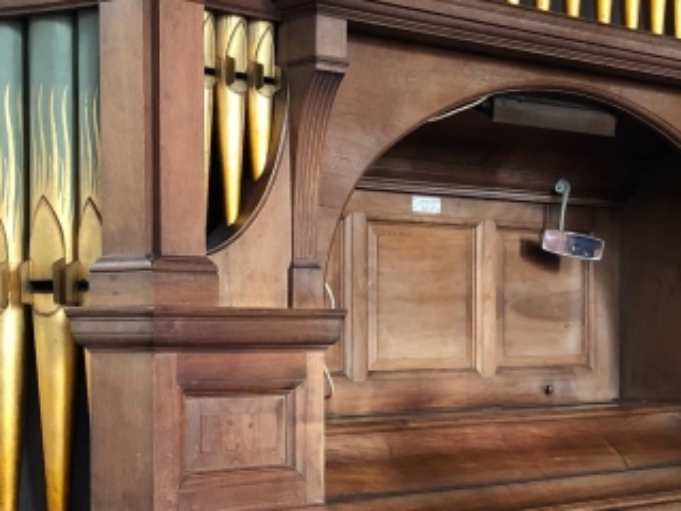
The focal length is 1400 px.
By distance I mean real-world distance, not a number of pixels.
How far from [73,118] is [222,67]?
0.29 m

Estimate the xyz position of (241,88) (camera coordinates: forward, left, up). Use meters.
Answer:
(2.59, 0.18, 0.31)

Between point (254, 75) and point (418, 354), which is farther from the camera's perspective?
point (418, 354)

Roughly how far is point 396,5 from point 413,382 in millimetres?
1055

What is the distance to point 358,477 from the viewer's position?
2.92m

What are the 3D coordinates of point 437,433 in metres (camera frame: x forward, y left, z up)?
(3.23, -0.22, -0.41)

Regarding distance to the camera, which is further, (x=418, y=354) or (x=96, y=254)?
(x=418, y=354)

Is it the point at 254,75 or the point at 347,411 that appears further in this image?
the point at 347,411

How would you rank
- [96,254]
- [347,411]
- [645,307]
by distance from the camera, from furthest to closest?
[645,307] > [347,411] > [96,254]

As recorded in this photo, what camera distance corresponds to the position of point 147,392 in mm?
2308

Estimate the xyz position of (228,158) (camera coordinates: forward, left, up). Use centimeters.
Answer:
(257, 21, 18)

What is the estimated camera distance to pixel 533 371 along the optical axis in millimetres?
3744

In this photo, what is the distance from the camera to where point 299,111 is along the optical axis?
2.61m

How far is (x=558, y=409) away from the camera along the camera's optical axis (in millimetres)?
3629

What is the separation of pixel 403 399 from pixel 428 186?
0.53m

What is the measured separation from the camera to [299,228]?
8.54 feet

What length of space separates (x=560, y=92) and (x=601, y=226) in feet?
3.06

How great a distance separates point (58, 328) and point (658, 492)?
5.60 feet

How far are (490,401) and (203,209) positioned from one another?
1399 millimetres

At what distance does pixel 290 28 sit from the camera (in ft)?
8.62

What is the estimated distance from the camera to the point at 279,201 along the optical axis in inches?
102

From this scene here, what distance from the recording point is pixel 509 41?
2933 millimetres

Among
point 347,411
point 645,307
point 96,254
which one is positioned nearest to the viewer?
point 96,254
